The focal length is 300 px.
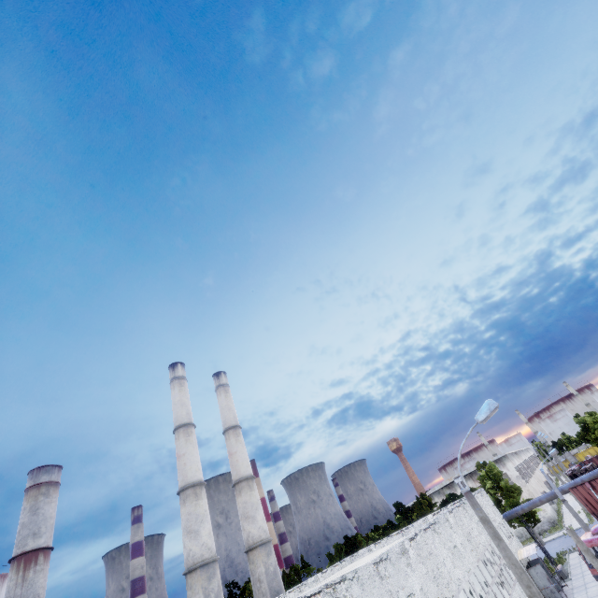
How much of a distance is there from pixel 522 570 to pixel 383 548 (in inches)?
1273

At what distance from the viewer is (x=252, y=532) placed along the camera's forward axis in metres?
30.7

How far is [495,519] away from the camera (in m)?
27.1

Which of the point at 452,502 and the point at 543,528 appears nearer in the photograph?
the point at 452,502

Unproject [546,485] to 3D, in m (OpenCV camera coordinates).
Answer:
(51.43, 38.79, 62.22)

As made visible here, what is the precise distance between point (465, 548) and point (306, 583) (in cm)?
1922

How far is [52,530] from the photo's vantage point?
55250 mm

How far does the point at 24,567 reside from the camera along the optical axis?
49562mm

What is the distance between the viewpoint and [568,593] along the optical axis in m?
23.5

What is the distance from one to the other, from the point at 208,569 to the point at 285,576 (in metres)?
17.2

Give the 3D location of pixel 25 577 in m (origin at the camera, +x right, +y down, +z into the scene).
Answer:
(-44.59, 45.50, 48.78)

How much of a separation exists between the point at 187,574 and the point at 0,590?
8835cm

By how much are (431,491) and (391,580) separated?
49124mm

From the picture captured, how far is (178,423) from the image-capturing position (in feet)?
109

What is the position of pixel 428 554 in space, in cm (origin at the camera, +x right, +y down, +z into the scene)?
(669, 1321, 1546)

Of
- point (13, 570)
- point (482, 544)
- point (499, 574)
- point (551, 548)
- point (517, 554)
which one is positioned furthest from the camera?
point (13, 570)

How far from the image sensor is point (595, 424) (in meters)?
64.6

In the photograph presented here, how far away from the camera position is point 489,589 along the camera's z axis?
1778 centimetres

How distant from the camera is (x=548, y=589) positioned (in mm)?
23328

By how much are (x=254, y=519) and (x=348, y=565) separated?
1336 cm

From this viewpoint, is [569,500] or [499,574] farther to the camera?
[569,500]

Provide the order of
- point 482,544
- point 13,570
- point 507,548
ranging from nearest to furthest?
point 507,548 < point 482,544 < point 13,570

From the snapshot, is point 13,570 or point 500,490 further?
point 13,570
